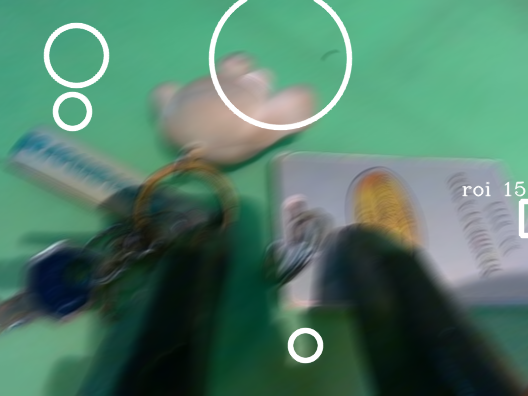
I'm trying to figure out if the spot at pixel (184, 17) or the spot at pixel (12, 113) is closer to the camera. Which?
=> the spot at pixel (12, 113)
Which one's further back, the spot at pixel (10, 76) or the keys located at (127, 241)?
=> the spot at pixel (10, 76)
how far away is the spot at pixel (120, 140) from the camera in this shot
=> approx. 13.2cm
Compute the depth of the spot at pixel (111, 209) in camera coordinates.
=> approx. 11.0cm
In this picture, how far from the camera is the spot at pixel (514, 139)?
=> approx. 14.3cm
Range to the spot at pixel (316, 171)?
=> approx. 11.9cm
